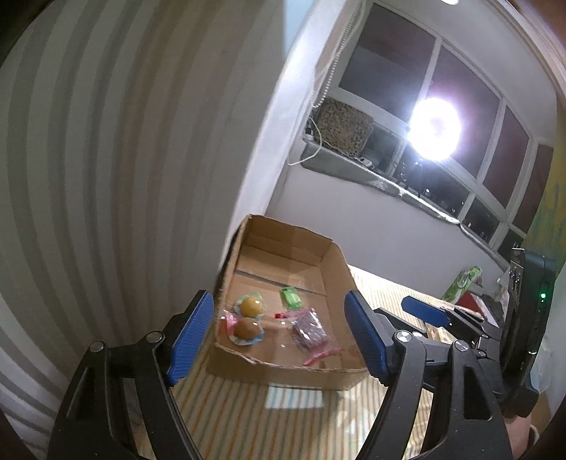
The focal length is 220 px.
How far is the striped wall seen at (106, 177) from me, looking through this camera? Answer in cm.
16.1 cm
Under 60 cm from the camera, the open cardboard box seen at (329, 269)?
Yes
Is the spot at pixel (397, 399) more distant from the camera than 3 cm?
Yes
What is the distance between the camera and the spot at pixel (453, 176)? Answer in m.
1.316 m
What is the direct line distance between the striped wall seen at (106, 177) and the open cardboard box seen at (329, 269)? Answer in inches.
13.7 in
